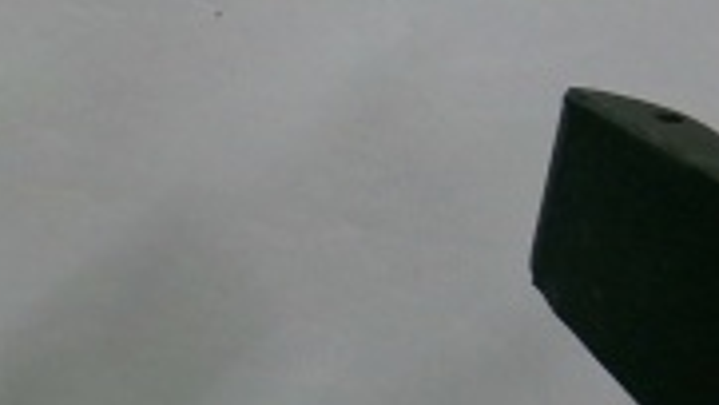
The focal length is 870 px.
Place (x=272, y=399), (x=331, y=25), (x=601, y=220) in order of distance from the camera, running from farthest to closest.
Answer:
(x=331, y=25)
(x=272, y=399)
(x=601, y=220)

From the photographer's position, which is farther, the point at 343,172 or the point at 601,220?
the point at 343,172

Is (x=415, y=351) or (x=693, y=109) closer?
(x=415, y=351)

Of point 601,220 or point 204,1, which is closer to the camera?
point 601,220

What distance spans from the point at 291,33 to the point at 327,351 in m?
0.057

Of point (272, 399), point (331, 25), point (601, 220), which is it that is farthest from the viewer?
point (331, 25)

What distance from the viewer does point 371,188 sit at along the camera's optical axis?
0.149 m

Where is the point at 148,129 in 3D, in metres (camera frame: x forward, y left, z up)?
(0.146, 0.036, 0.013)

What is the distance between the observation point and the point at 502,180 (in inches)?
6.06

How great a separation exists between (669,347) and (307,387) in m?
0.061

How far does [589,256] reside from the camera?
103mm

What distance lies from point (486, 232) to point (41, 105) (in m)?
0.079

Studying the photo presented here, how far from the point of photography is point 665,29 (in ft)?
0.552

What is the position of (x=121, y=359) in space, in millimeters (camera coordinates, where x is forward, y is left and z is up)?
(133, 38, -25)

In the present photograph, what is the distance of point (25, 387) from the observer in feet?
0.423

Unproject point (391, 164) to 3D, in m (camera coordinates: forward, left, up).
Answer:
(0.151, -0.005, 0.006)

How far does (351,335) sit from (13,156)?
6.4cm

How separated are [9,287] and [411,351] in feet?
0.216

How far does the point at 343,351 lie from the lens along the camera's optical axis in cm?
14.0

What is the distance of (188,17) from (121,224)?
0.133 ft

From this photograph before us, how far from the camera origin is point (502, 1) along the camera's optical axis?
0.541ft

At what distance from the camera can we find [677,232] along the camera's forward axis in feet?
0.297

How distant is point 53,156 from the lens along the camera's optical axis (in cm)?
14.1
